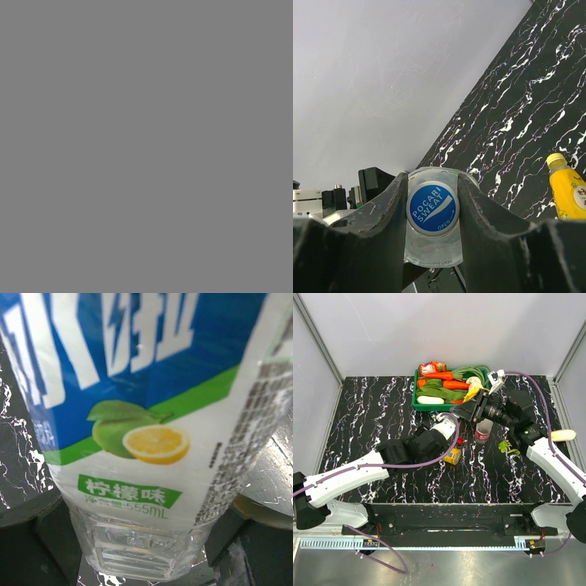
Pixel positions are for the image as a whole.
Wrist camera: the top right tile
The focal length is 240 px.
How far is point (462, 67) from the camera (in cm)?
78.5
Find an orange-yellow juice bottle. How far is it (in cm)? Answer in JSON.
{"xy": [574, 196], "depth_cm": 35.1}
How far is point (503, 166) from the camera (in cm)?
55.1
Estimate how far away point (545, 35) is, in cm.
62.7
